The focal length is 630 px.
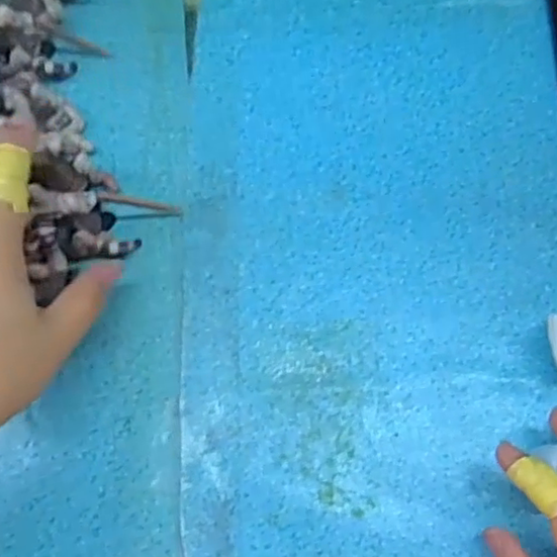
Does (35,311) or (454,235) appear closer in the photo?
(35,311)

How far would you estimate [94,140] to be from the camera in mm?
427

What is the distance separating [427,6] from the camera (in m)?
0.43

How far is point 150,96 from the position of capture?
43.5cm

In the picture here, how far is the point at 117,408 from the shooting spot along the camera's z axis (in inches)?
14.40

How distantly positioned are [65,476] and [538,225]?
0.990ft

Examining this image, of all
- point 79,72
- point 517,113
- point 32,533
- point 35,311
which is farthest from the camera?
point 79,72

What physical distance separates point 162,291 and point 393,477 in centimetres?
17.0

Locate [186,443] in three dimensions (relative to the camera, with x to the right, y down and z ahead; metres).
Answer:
(-0.048, 0.090, 0.350)

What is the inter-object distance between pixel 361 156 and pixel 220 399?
0.17m

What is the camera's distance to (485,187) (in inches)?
14.89

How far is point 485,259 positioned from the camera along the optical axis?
36.2 cm

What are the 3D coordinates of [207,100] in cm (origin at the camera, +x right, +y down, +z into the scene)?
(-4.1, -11.1, 42.7)

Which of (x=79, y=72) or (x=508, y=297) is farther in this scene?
(x=79, y=72)

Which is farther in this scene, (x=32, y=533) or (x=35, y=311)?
(x=32, y=533)

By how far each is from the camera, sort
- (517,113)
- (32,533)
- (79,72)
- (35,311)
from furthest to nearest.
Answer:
(79,72), (517,113), (32,533), (35,311)

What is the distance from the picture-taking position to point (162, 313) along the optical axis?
380 millimetres

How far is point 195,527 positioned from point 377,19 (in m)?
0.34

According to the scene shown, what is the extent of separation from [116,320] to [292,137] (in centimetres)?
15.3

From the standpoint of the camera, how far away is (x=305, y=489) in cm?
33.1

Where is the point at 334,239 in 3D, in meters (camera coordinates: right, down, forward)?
(0.035, -0.023, 0.381)

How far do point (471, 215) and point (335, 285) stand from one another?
93 mm

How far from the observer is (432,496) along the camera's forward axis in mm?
320
